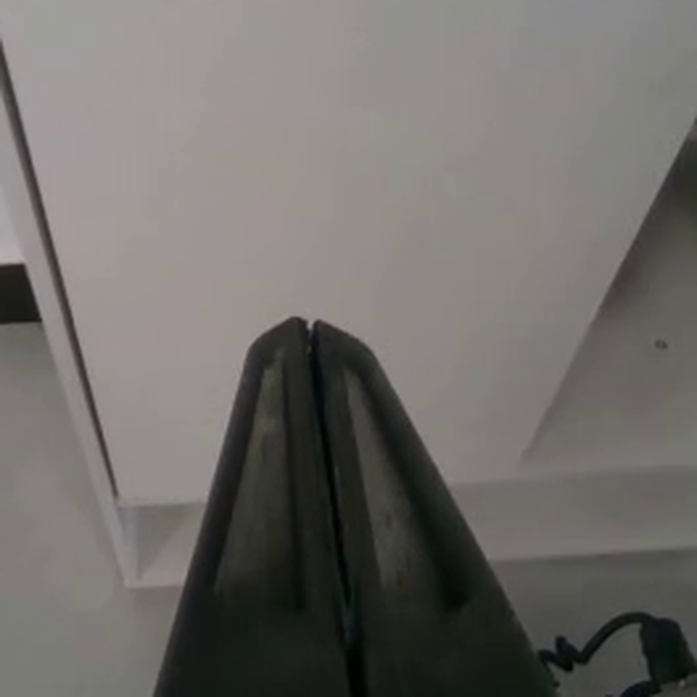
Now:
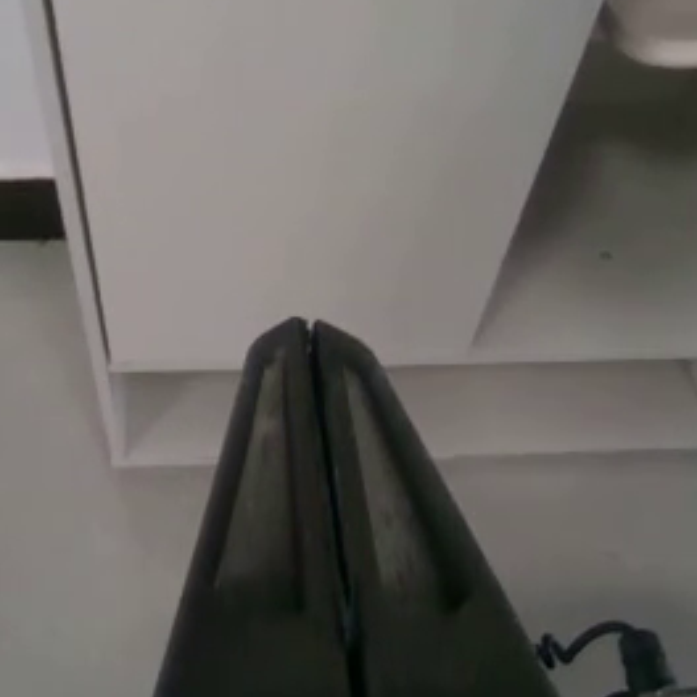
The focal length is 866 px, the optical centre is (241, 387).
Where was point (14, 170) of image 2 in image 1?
[1, 254]
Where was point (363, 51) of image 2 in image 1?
[402, 184]
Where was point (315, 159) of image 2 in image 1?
[346, 294]
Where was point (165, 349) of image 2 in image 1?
[179, 481]
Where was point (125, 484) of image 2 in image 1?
[139, 606]
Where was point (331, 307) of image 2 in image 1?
hidden
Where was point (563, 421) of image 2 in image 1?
[618, 519]
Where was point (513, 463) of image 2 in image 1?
[564, 568]
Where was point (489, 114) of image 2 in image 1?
[549, 241]
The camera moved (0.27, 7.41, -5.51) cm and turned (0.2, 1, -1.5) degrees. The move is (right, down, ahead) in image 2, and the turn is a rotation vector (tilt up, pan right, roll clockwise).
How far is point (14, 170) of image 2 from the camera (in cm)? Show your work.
In image 1: (1, 254)
Lens distortion: small
Corrected for the turn = (1, 254) rotated by (-0.2, -1, 1.5) degrees = (-12, 250)
Parallax in y = 250 - 170 = 80 px
Pixels from centre = 250 - 387 = -137 px
Depth = (focal length * move down - pixels from centre * move ahead) / parallax = (866 * 7.41 - (-137) * (-5.51)) / 80 = (6417.06 - 754.87) / 80 = 5662.19 / 80 = 70.8 cm
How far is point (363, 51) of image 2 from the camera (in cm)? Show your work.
In image 1: (402, 184)
Lens distortion: small
Corrected for the turn = (402, 184) rotated by (-0.2, -1, 1.5) degrees = (391, 192)
Parallax in y = 192 - 51 = 141 px
Pixels from centre = 192 - 387 = -195 px
Depth = (focal length * move down - pixels from centre * move ahead) / parallax = (866 * 7.41 - (-195) * (-5.51)) / 141 = (6417.06 - 1074.45) / 141 = 5342.61 / 141 = 37.9 cm
